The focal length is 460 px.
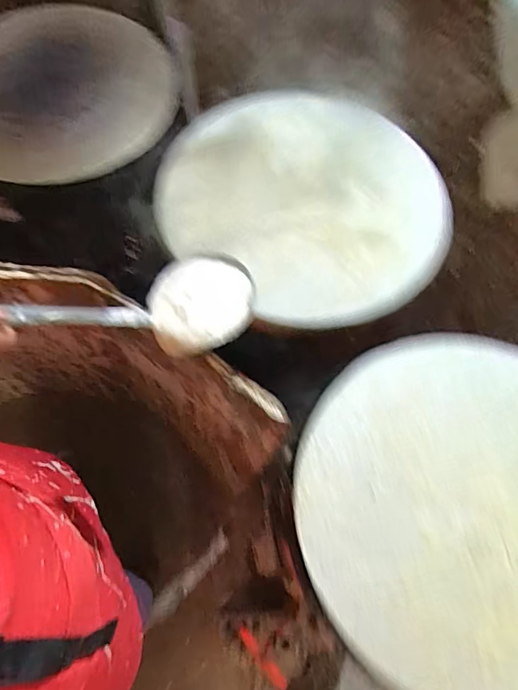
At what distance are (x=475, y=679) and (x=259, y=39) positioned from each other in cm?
122.4

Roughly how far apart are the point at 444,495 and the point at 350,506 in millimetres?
103

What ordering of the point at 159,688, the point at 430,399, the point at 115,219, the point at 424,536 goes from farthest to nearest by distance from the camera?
the point at 159,688 → the point at 115,219 → the point at 430,399 → the point at 424,536

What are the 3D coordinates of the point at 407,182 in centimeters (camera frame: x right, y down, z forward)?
(19.2, -21.2, 65.5)

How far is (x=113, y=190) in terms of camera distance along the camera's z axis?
0.690 meters

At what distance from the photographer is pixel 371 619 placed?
43.2 centimetres

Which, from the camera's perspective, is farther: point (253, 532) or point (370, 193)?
point (253, 532)

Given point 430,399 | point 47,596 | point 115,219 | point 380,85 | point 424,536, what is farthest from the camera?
point 380,85

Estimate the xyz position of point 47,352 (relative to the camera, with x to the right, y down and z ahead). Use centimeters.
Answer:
(-47.3, 1.8, 98.5)

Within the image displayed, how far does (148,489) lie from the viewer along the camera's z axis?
4.289ft

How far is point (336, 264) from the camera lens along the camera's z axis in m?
0.613

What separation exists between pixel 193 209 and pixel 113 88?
28.4 centimetres

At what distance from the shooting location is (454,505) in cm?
50.0

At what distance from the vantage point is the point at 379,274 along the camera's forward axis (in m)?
0.605

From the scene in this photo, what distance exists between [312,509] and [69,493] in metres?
0.444

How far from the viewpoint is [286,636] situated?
112.5 cm

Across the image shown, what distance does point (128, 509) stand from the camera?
1290mm

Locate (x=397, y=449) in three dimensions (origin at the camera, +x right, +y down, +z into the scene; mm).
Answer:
(152, 120, 525)

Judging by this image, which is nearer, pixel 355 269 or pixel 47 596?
pixel 47 596

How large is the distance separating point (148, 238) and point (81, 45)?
309 mm

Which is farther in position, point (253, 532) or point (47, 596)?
point (253, 532)

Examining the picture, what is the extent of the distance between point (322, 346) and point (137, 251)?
41.3cm

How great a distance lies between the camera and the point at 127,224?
0.770 m
